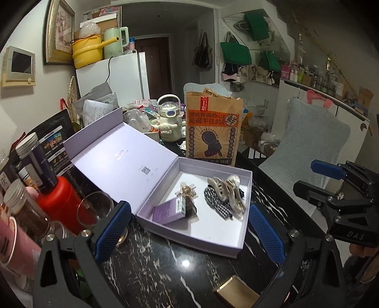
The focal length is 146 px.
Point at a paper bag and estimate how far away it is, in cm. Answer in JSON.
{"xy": [213, 131], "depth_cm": 38.6}
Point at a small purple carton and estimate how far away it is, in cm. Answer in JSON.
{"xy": [169, 210], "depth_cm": 29.7}
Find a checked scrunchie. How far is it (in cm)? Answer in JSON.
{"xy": [214, 203], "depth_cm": 33.6}
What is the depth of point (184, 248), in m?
0.269
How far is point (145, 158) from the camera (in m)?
0.375
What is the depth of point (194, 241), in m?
0.247
